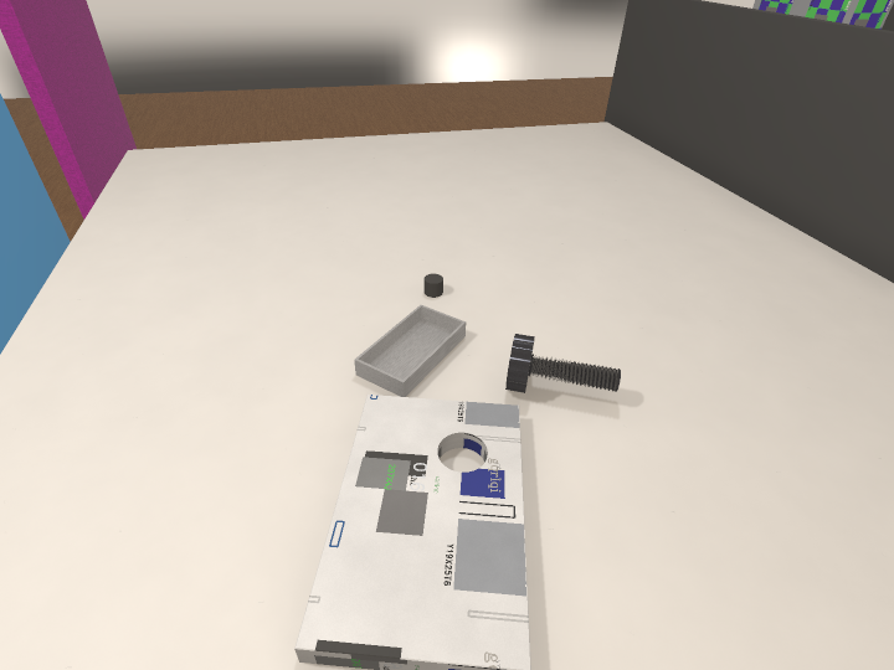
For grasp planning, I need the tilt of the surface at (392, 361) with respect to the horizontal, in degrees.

0

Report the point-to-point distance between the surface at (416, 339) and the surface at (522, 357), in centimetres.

11.9

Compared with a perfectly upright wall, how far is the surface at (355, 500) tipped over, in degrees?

90

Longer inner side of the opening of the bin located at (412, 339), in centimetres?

9.5

